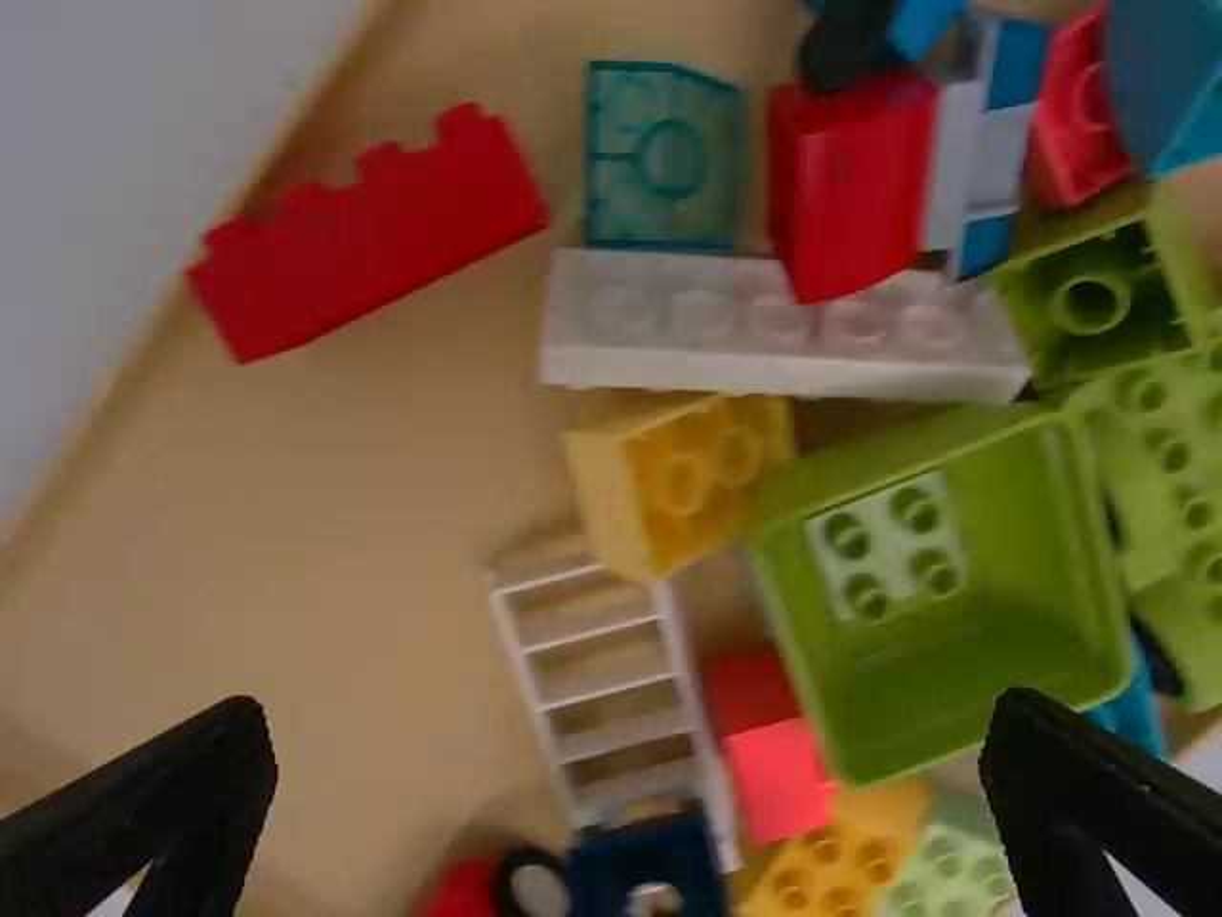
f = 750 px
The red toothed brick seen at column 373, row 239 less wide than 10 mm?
no

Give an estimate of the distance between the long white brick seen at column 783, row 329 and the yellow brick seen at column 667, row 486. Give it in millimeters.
I'd say 39 mm.

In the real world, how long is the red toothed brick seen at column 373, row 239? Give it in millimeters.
Around 66 mm, longest side.

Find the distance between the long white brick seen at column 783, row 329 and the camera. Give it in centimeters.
Its depth is about 14.8 cm.

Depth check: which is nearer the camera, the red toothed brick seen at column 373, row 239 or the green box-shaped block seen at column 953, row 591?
I'd say the red toothed brick.

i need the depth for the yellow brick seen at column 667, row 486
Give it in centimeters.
Somewhere near 15.1 cm.

